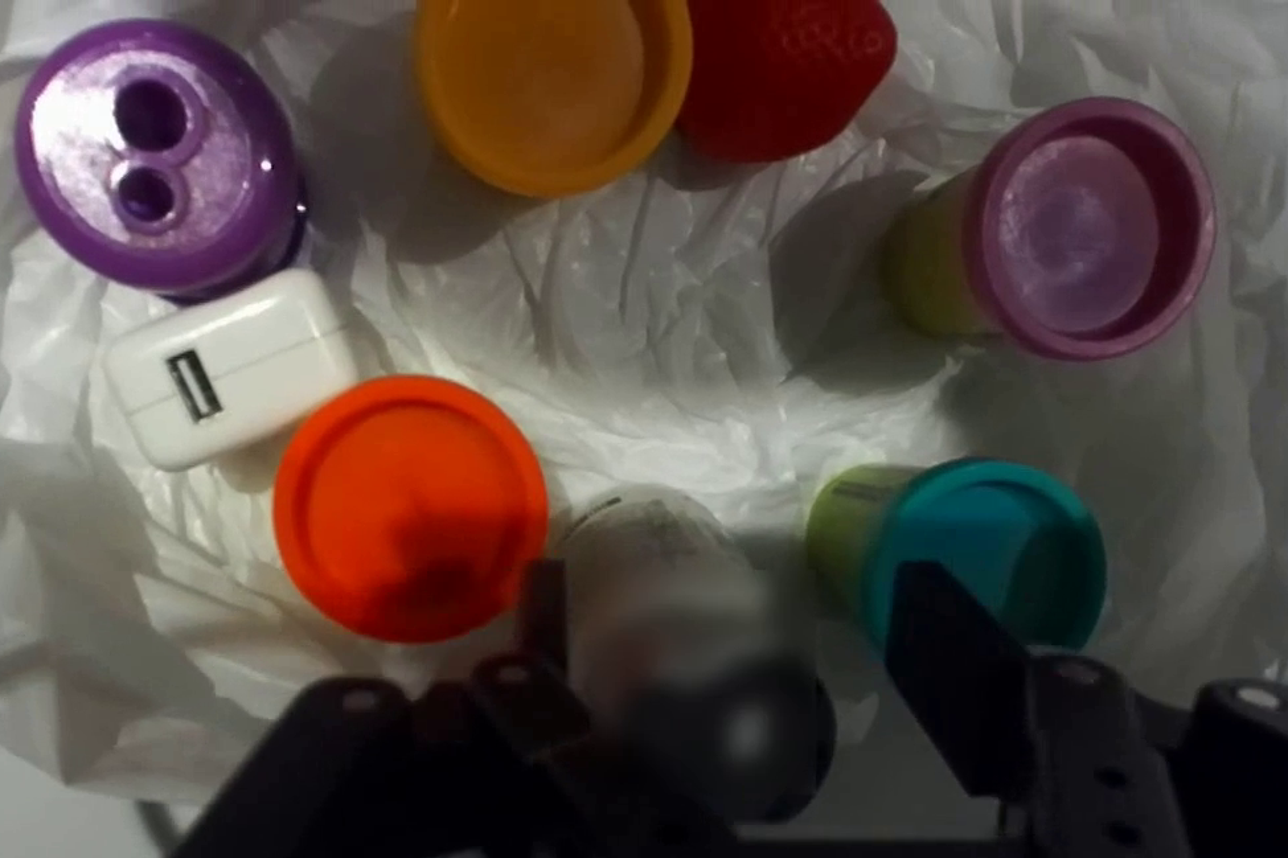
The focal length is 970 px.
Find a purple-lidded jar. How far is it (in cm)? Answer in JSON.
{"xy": [1088, 224], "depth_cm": 19.6}
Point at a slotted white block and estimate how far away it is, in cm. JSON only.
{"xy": [245, 369], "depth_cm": 18.2}
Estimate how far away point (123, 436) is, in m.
0.217
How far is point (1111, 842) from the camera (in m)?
0.086
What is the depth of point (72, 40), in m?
0.162
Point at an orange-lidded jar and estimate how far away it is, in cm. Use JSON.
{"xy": [554, 81], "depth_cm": 17.7}
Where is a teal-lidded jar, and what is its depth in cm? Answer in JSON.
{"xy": [999, 516], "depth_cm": 20.0}
